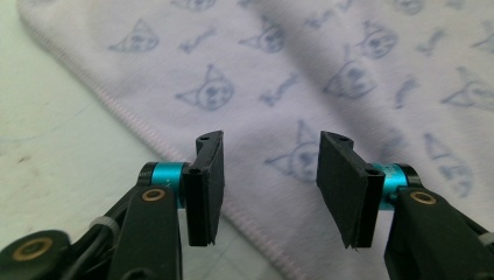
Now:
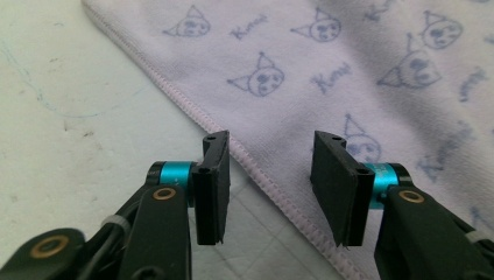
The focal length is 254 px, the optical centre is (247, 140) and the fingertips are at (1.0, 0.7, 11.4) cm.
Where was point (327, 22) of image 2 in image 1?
[274, 32]
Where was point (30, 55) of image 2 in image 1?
out of view
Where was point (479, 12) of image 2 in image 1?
[412, 22]
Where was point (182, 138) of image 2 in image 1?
[127, 158]
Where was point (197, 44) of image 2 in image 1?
[145, 60]
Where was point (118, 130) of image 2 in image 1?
[58, 152]
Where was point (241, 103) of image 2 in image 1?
[191, 118]
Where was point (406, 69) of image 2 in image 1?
[344, 79]
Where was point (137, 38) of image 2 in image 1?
[81, 54]
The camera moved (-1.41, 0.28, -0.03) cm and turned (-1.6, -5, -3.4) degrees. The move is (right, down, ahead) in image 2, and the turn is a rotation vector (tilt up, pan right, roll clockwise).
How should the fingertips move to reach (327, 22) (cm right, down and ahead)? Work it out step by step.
In image 1: (274, 32)
Lens distortion: small
With the camera's turn undone = (274, 32) rotated by (1.6, 5, 3.4) degrees = (304, 24)
Parallax in x = 304 − 327 = -23 px
Pixels from centre = 304 − 247 = 57 px
Depth = (focal length × move right − pixels from centre × move ahead) / parallax = (254 × (-1.41) − 57 × (-0.03)) / (-23) = (-358.14 − (-1.71)) / (-23) = -356.43 / (-23) = 15.5 cm
Right of the camera = (x − centre x) × depth / focal length = (327 − 247) × 15.5 / 254 = 4.9 cm
Down from the camera = (y − centre y) × depth / focal length = (22 − 140) × 15.5 / 254 = -7.2 cm
From the fingertips = (right, down, depth) − fingertips = (4.9, -7.2, 15.5) − (1.0, 0.7, 11.4) = (3.9, -7.9, 4.1) cm
Between the fingers? no
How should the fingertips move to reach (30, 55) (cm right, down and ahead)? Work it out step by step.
In image 1: out of view, so can't triangulate
Depth ≈ 15.8 cm
Right of the camera = (x − centre x) × depth / focal length = (30 − 247) × 15.8 / 254 = -13.5 cm
Down from the camera = (y − centre y) × depth / focal length = (55 − 140) × 15.8 / 254 = -5.3 cm
From the fingertips = (right, down, depth) − fingertips = (-13.5, -5.3, 15.8) − (1.0, 0.7, 11.4) = (-14.5, -6.0, 4.4) cm
Between the fingers? no
